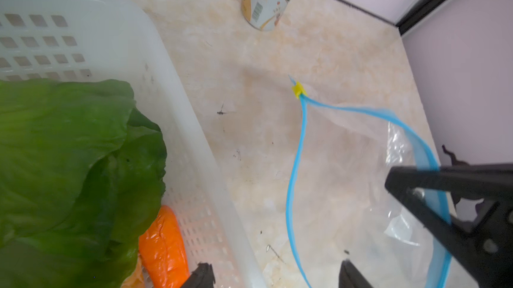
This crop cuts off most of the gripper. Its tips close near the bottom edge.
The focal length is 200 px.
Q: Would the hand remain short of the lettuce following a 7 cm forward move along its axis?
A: No.
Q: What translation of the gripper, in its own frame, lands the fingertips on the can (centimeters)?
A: left by 1.1, up by 14.8, forward by 29.8
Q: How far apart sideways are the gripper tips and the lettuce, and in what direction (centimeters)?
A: left by 9.8
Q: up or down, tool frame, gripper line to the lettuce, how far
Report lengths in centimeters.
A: up by 4.7
